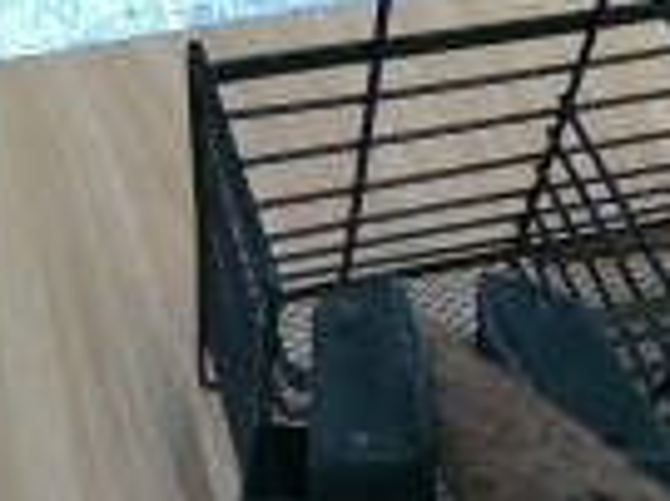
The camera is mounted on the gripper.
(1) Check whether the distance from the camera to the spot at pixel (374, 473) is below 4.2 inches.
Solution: yes
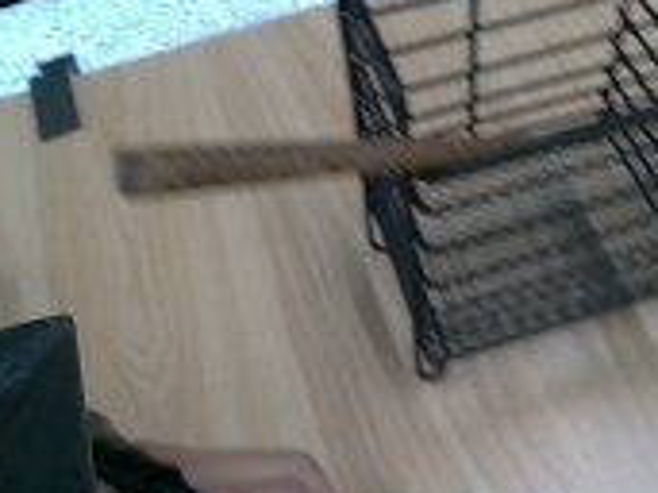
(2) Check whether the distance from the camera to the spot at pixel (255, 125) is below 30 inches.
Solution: yes
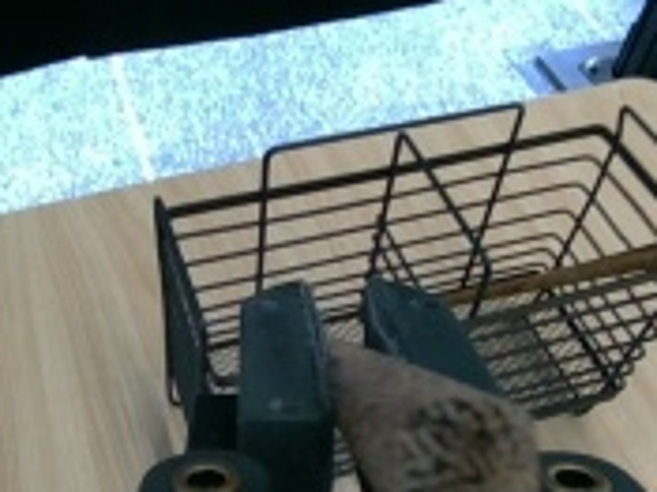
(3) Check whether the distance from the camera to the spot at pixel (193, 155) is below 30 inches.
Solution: no
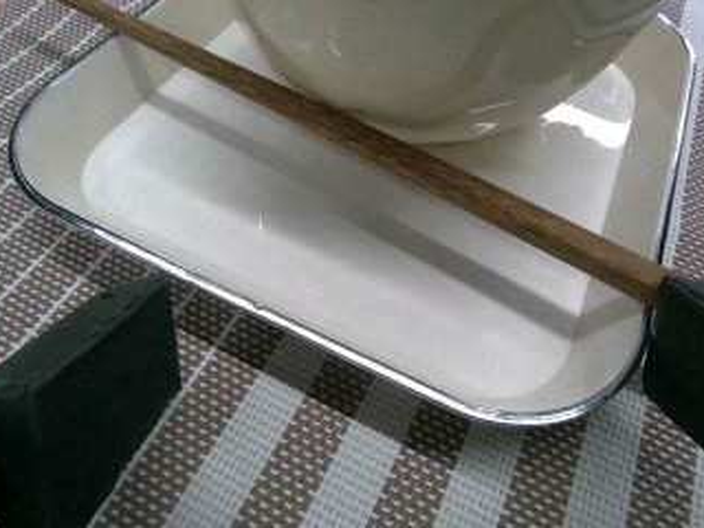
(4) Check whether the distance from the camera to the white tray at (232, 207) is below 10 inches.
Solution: yes
